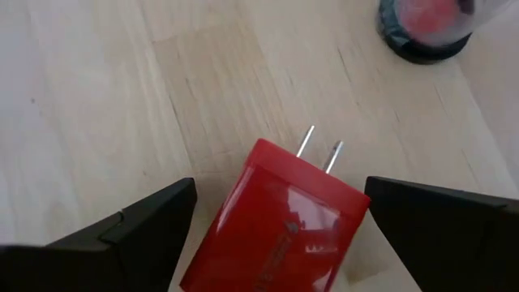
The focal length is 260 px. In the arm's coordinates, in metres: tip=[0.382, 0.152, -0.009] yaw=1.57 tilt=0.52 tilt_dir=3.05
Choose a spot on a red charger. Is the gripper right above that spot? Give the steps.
Red charger: at (274, 246)
Spot straight below the gripper: (284, 190)
Error right in the picture ≈ -0.007 m
Error up in the picture ≈ -0.017 m
Picture right, in the arm's axes = (cos(yaw), sin(yaw)) = (cos(1.57), sin(1.57)) = (0.001, 1.000)
Picture up, in the arm's axes = (-sin(yaw), cos(yaw)) = (-1.000, 0.001)
Move = error right · picture right + error up · picture up = -0.007 · (0.001, 1.000) + (-0.017) · (-1.000, 0.001) = (0.017, -0.007) m
New position = tip + move = (0.382, 0.152) + (0.017, -0.007) = (0.399, 0.145) m
Length of the move = √(0.017² + (-0.007)²) = 0.018 m
Lined up (within 0.02 m)? 0.018 < 0.02, so yes
